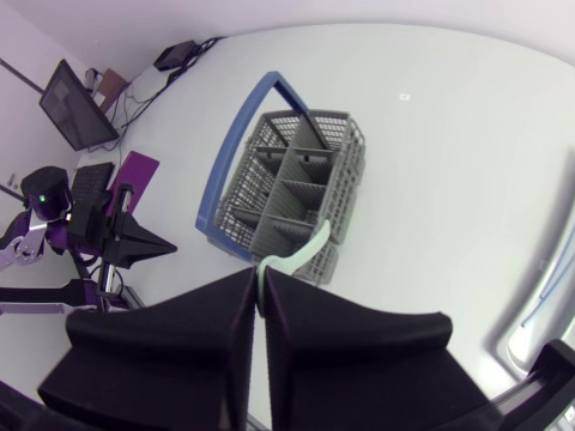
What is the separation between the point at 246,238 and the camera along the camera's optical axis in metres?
0.409

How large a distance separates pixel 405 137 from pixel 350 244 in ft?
0.674

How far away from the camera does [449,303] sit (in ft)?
0.994

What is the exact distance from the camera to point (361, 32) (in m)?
0.560

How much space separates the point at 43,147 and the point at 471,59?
291.6 centimetres

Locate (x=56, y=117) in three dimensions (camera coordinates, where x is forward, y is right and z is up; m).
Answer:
(0.923, -1.134, 0.476)

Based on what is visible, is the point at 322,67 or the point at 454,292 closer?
the point at 454,292

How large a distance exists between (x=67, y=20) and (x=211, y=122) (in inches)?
66.62

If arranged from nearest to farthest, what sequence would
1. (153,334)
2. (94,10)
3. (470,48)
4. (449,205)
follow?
1. (153,334)
2. (449,205)
3. (470,48)
4. (94,10)

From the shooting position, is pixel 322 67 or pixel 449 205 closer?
pixel 449 205

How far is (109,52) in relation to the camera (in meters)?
1.339

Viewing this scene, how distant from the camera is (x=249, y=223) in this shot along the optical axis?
1.258ft

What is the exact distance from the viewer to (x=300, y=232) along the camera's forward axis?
1.121 ft

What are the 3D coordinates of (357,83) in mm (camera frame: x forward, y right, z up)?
(504, 150, 271)

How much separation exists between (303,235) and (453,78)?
42.4cm

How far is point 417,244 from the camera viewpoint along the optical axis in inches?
13.88

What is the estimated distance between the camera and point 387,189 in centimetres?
40.2
